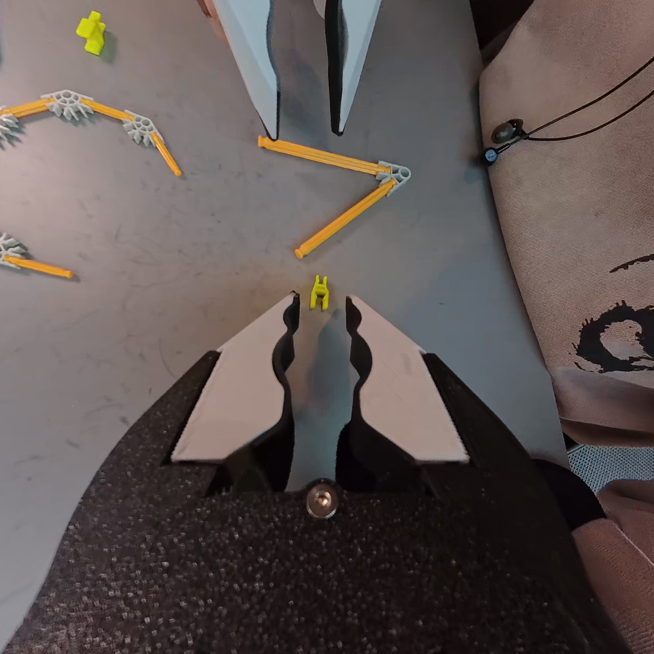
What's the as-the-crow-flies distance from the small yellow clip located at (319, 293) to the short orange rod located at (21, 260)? Roughly 14.2 centimetres
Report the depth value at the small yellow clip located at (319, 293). Roughly 16.0 centimetres
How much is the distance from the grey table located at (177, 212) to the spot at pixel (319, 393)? Roughly 12.9 centimetres
